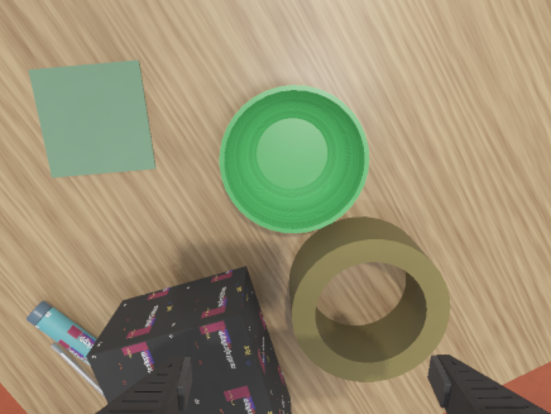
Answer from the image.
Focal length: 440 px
- Checking: how far is the tile @ (94,118) from my camera right now (cm)?
- 30.9 cm.
- Please report the distance between the lens and the bowl @ (293,158). I need it in cm.
- 31.7 cm.
- What margin of depth does the marker @ (62,329) have over the box @ (215,346) (cm)?
- 6.0 cm.
- distance from camera to the spot at pixel (399,122) (cm)?
- 31.4 cm.
